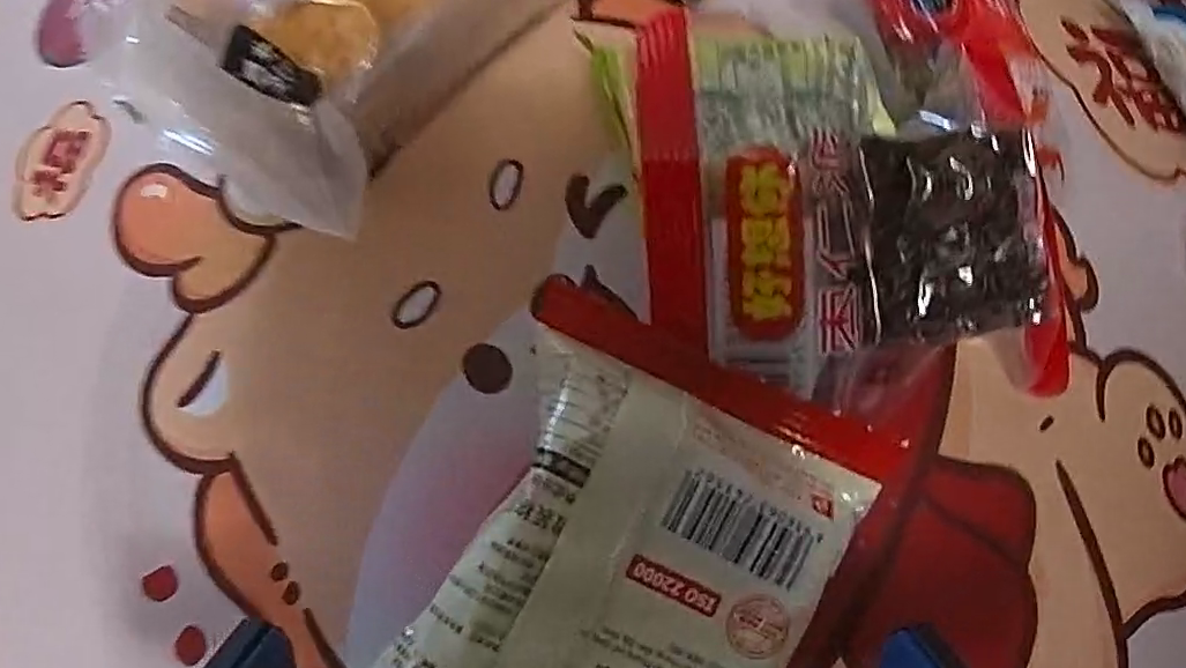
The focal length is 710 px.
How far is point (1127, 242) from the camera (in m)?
0.14
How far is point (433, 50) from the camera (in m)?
0.12
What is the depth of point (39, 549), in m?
0.13
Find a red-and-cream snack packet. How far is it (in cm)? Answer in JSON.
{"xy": [605, 645], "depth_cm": 10.9}
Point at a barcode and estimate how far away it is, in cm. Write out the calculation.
Pixel: (714, 514)
Opposite edges: (724, 560), (757, 497)
Size in pixels = sqrt((757 - 724)^2 + (560 - 497)^2) = 71 px
Real size ≈ 1.2 cm
Distance = focal length * real size / size in pixels = 710 * 1.2 / 71 = 12.0 cm
